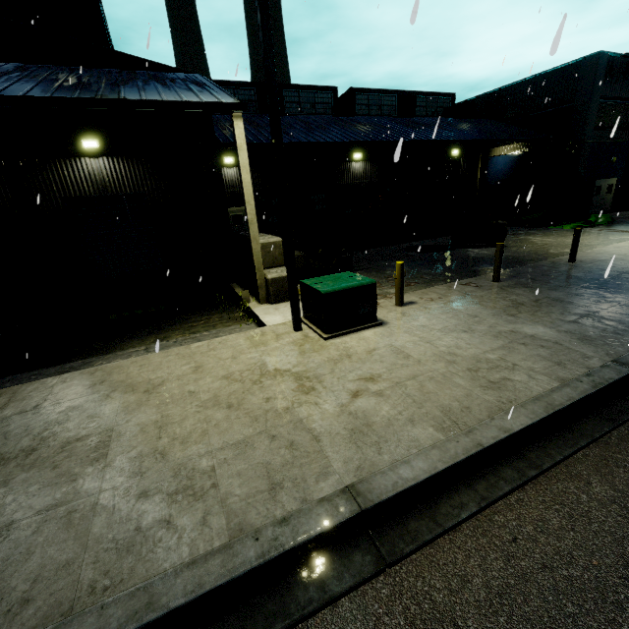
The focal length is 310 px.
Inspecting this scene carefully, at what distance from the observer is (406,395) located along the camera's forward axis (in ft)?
15.7

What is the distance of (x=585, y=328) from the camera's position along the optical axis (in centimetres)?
638

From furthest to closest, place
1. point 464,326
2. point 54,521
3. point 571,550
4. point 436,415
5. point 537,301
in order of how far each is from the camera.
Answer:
point 537,301 > point 464,326 > point 436,415 > point 54,521 > point 571,550

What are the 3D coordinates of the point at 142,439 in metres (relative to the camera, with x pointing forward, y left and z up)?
(4.34, 2.37, -1.73)

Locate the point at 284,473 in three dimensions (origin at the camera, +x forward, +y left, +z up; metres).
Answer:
(3.62, 0.34, -1.83)

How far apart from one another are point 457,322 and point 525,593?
207 inches

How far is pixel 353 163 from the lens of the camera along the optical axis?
2292 centimetres

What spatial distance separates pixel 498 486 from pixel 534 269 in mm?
9794

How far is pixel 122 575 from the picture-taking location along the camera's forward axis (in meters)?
2.74

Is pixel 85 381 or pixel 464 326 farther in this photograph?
pixel 464 326

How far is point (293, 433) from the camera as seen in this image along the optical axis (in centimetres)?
421

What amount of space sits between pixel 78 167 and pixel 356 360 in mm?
13308

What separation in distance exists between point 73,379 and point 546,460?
308 inches

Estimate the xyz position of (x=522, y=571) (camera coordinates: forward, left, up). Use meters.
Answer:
(2.75, -1.82, -2.25)

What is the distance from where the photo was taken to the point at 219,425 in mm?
4504

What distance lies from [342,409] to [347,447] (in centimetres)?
75

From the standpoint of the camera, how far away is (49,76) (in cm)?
909

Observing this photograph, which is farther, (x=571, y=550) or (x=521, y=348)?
(x=521, y=348)

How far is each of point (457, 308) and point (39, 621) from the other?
8.44 m

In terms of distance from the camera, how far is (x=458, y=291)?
30.4 feet

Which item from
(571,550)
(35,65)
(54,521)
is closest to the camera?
(571,550)

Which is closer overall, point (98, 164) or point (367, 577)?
point (367, 577)

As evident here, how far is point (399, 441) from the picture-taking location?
393 cm
